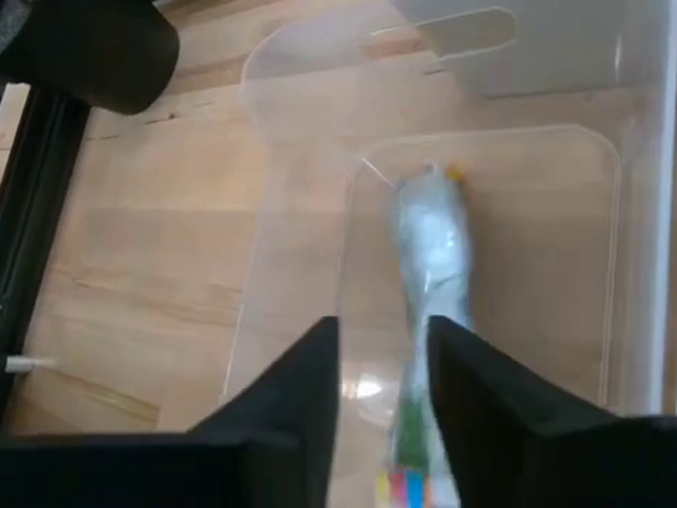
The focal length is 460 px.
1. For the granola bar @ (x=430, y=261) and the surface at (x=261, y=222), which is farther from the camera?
surface at (x=261, y=222)
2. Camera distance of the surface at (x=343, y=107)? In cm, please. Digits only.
25.5
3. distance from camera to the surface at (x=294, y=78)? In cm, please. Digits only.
27.9
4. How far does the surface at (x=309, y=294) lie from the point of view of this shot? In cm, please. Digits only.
23.8
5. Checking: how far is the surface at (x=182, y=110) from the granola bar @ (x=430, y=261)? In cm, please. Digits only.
23.3
